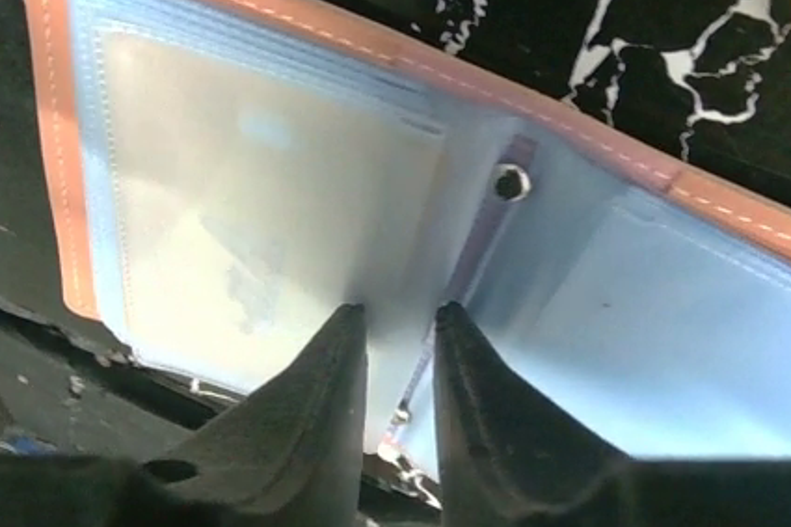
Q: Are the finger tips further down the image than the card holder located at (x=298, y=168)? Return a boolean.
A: True
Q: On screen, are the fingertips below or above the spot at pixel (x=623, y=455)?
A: Above
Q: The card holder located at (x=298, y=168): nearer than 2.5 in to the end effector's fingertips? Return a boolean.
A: True
